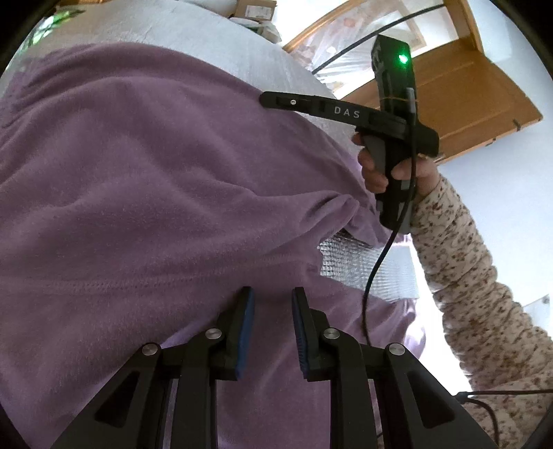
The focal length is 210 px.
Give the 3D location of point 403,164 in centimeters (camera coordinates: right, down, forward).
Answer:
(12.0, -6.8, 16.6)

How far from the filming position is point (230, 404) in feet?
0.287

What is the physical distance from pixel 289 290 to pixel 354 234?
0.408 feet

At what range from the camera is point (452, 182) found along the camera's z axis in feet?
3.326

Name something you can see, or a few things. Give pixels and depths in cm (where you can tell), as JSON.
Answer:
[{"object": "wooden door", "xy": [466, 100]}, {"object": "speckled sleeve", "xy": [459, 262]}, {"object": "purple fleece garment", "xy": [155, 193], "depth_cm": 9.2}, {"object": "black cable", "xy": [379, 262]}]

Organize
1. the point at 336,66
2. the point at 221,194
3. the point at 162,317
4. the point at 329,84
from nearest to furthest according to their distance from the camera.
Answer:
the point at 162,317 → the point at 221,194 → the point at 336,66 → the point at 329,84

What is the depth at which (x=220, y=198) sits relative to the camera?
12.1 centimetres

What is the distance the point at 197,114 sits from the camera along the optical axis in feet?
0.409

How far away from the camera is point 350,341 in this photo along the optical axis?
0.233 ft

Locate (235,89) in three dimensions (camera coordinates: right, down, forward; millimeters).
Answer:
(-37, -137, 160)

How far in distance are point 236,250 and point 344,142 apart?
0.319 m

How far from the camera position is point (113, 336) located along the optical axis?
0.208ft

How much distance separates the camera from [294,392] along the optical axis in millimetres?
113

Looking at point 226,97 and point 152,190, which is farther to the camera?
point 226,97

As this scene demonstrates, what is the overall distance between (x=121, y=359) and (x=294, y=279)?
0.114 m

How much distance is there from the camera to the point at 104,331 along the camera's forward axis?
0.200ft

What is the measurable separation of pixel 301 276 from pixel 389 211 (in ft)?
0.448

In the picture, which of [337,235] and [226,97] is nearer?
[226,97]
